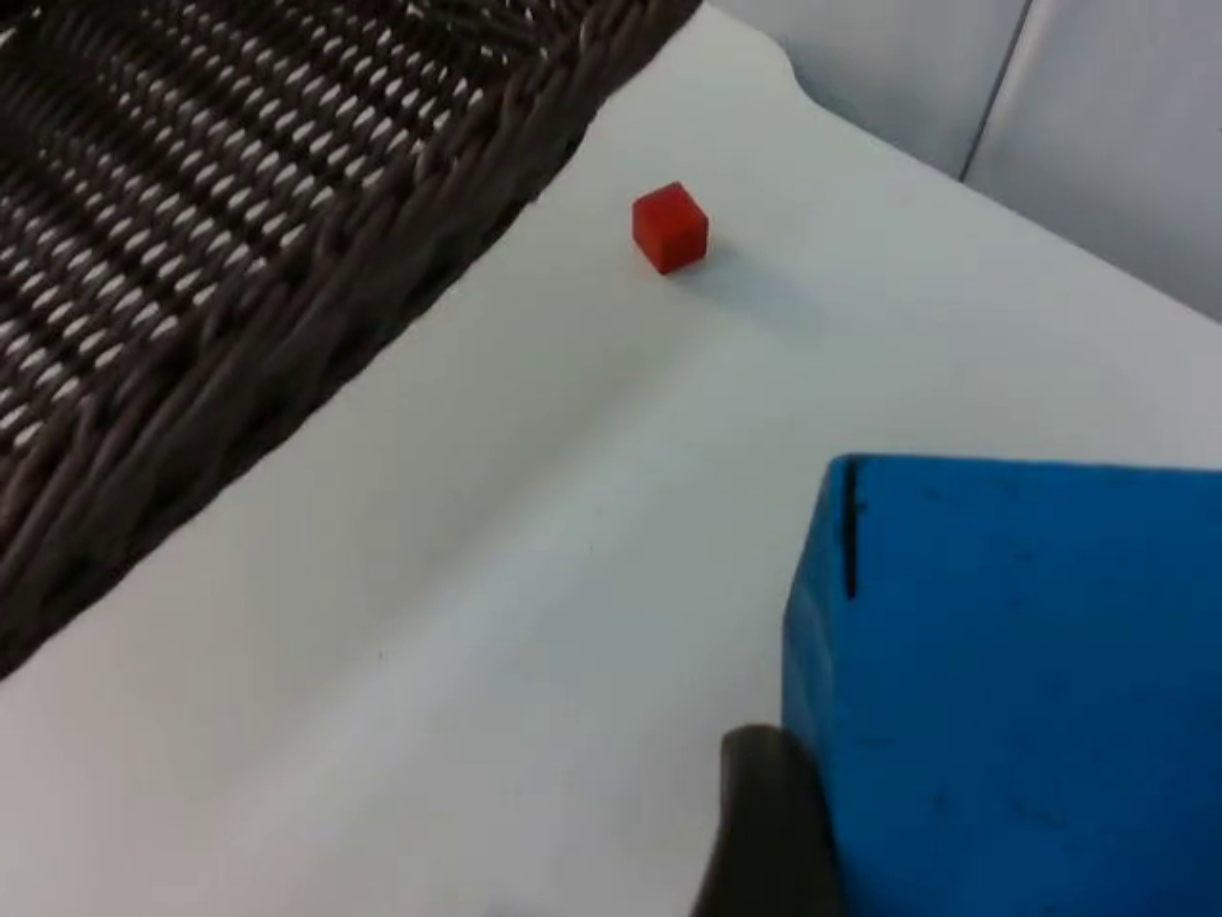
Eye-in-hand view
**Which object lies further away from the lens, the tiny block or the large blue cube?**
That's the tiny block.

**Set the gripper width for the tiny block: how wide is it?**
Somewhere near 40mm.

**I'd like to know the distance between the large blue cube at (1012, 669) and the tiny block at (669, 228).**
About 504mm.

